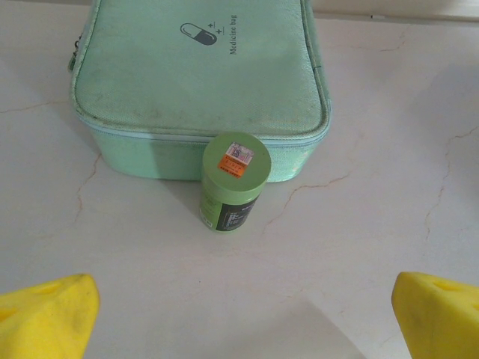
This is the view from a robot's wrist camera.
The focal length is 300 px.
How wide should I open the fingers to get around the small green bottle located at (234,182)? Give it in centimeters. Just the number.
4.5
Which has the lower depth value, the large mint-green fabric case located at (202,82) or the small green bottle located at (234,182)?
small green bottle
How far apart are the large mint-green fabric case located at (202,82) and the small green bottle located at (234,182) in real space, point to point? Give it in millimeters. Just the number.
102
